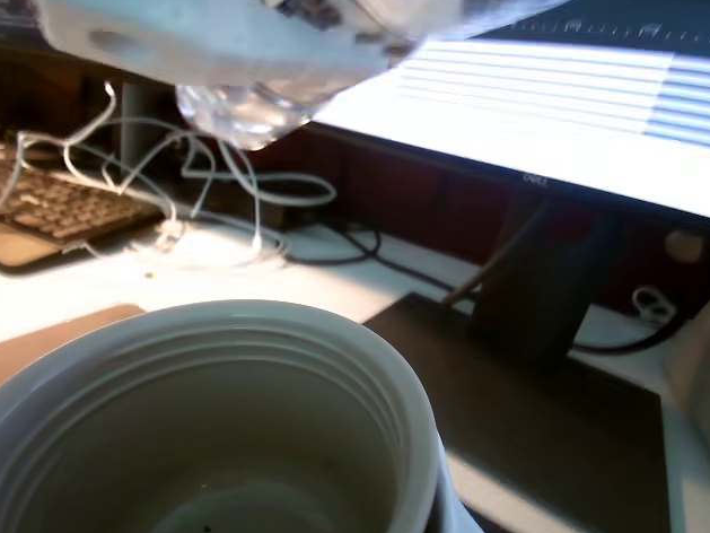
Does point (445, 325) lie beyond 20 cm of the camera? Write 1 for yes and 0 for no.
1

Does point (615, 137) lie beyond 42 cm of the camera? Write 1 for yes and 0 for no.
0

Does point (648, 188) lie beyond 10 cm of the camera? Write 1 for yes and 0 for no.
1

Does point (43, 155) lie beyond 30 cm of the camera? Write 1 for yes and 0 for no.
1

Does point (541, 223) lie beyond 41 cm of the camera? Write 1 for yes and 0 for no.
0

